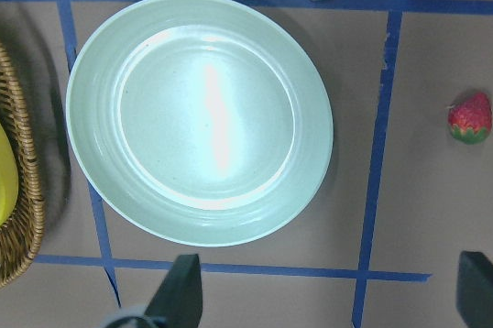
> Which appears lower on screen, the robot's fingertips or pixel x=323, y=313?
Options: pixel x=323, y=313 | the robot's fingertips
pixel x=323, y=313
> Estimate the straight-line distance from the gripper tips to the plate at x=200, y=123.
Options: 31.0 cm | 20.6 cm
20.6 cm
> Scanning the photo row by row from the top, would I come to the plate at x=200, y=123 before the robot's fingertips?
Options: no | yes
yes
